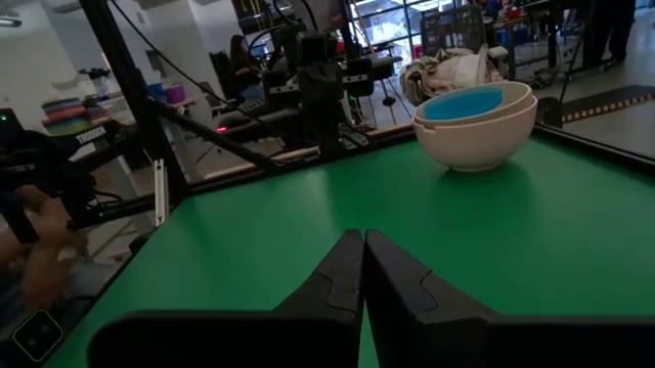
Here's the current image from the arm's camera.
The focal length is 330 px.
is the spot at pixel column 89, row 111 more distant from the lens than the spot at pixel column 12, row 35
No.
is the spot at pixel column 440, row 53 more distant from the lens than the spot at pixel column 158, row 272
Yes.
is the spot at pixel column 445, row 49 more distant from the lens than the spot at pixel column 542, row 216
Yes.
Checking: how far is the spot at pixel column 50, row 65 from my camera right now in m?
3.84m.
